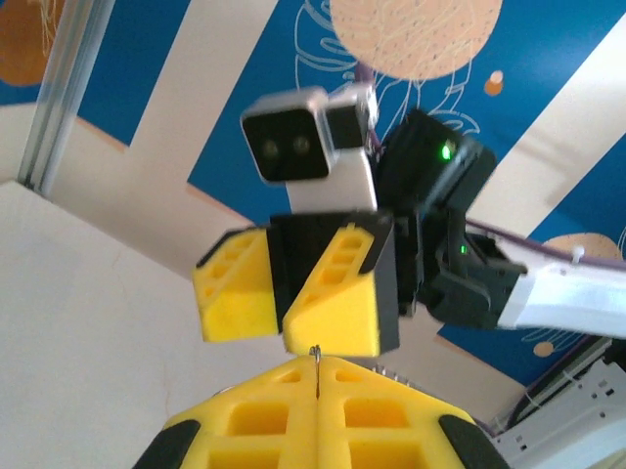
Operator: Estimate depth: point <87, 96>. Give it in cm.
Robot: 63
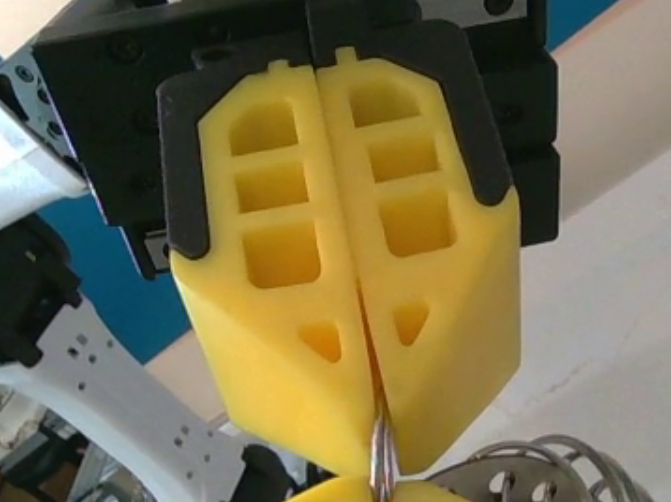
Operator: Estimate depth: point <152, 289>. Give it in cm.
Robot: 88
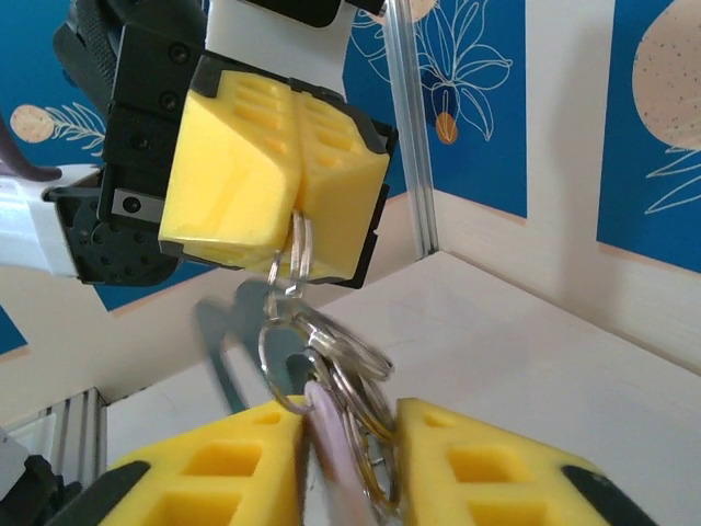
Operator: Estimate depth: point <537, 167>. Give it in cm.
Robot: 65
